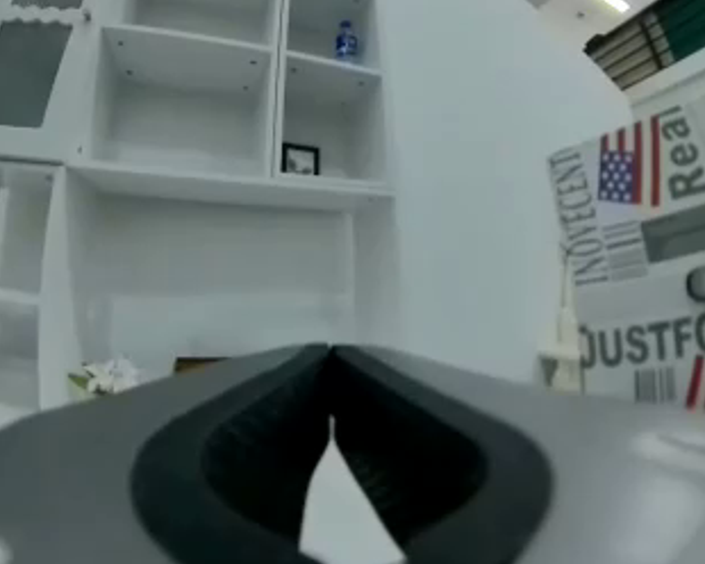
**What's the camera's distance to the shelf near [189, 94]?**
87.5 cm

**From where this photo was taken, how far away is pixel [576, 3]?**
325.0 cm

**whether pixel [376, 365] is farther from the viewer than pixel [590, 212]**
No

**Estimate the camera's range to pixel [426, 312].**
124.9 cm

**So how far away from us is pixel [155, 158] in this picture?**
86.7 cm

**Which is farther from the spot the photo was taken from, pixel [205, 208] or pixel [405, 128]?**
Pixel [405, 128]

